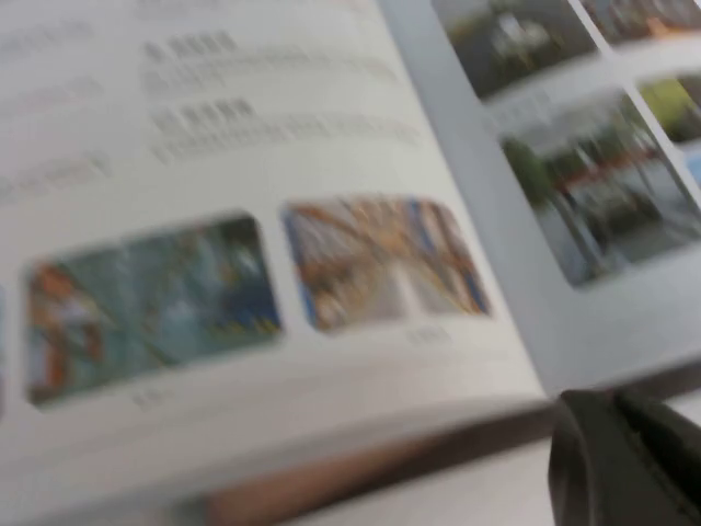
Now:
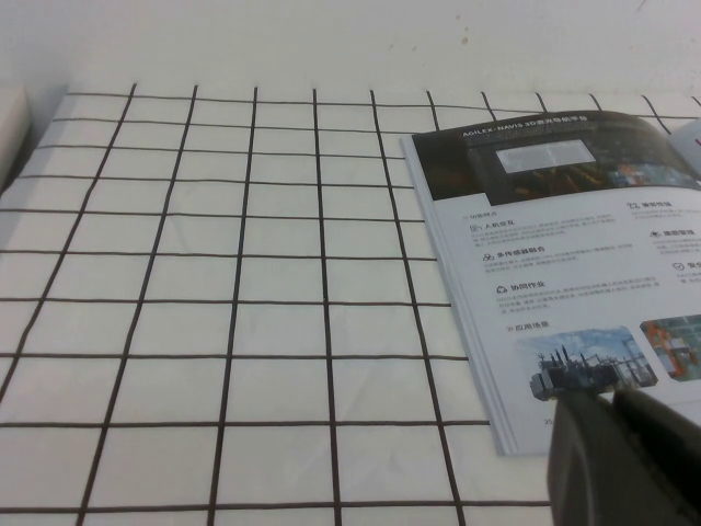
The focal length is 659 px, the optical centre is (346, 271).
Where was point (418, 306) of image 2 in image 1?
out of view
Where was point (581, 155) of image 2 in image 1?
out of view
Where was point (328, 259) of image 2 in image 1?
out of view
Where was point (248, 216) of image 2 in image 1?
out of view
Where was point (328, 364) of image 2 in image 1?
out of view
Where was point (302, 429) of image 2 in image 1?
out of view
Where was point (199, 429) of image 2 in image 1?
out of view
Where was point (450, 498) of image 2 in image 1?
out of view
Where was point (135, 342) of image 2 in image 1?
out of view
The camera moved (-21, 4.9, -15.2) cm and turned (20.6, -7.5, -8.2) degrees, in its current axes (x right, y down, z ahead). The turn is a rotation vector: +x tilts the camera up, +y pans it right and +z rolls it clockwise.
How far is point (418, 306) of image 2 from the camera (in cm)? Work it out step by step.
Same point in image 1: out of view, so can't triangulate
Estimated depth: about 38.0 cm
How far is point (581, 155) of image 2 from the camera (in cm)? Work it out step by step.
Same point in image 1: out of view, so can't triangulate
Estimated depth: about 47.5 cm
